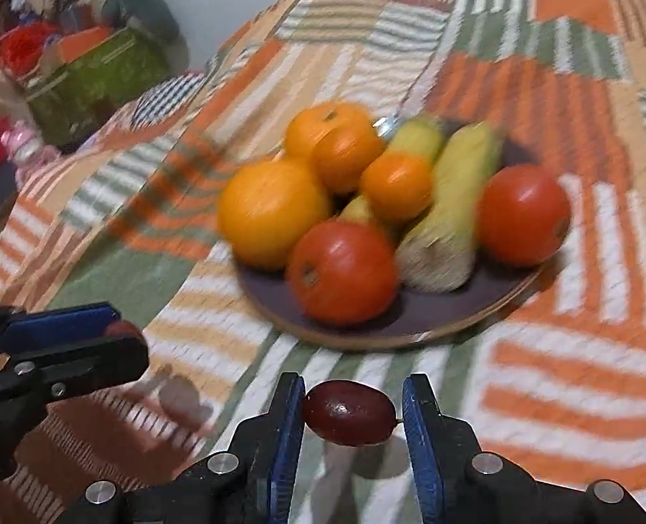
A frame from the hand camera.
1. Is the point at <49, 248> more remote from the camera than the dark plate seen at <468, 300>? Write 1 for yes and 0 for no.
1
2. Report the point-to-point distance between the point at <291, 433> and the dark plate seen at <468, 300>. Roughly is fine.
0.11 meters
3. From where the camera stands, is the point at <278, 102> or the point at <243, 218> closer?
The point at <243, 218>
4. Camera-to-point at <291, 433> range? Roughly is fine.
0.09 meters
